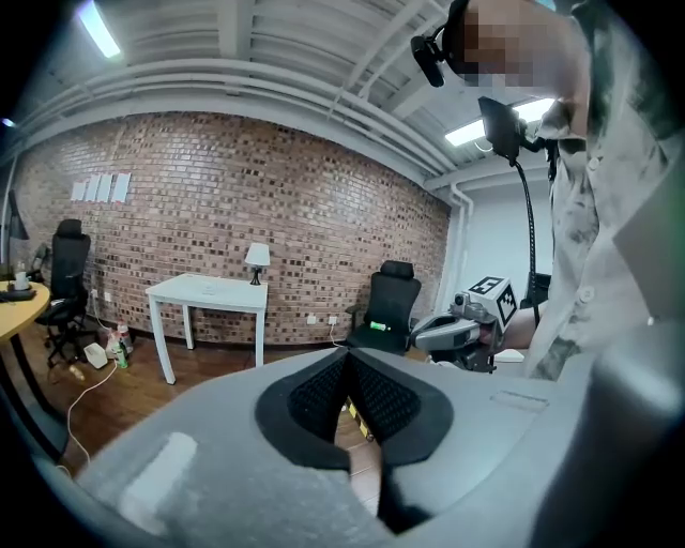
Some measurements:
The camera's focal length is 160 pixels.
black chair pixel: (386, 304)
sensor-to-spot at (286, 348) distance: 1.62 m
